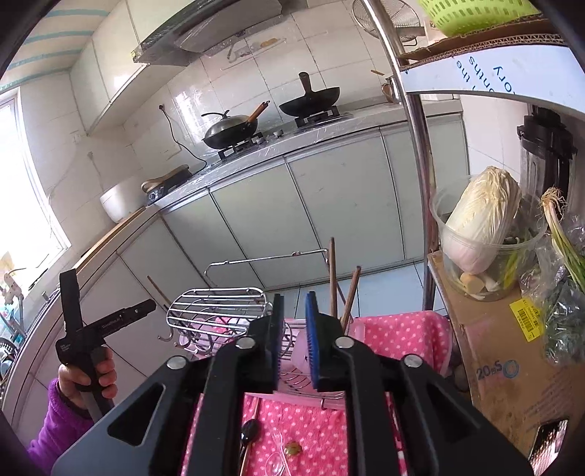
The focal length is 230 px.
Input: Which has more distance from the camera: point <148, 371> or point <242, 137>? Return JSON.
Output: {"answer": "point <242, 137>"}
Input: Is it the case that point <127, 150> lies farther from the camera than the steel shelf pole seen at <421, 165>? Return JSON.
Output: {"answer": true}
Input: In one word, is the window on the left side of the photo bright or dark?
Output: Bright
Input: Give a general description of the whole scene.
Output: This is a tilted view of a kitchen with pans on a stove, pale cabinets and a tiled wall. A wire rack stands on a pink patterned cloth in front, and shelves at the right hold a clear container with a pale leafy vegetable. Black gripper parts reach in from the bottom, and a hand holds a black device at the left.
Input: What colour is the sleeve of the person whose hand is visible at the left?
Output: The sleeve is purple.
Input: I need to know which of point <244, 76> and point <206, 116> is farther from the camera. Return JSON.
Output: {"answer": "point <206, 116>"}
Input: quick check: point <382, 207> or point <326, 274> closer to cam? Return JSON.
Output: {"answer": "point <382, 207>"}
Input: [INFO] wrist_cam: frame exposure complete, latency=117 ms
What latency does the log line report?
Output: 117 ms
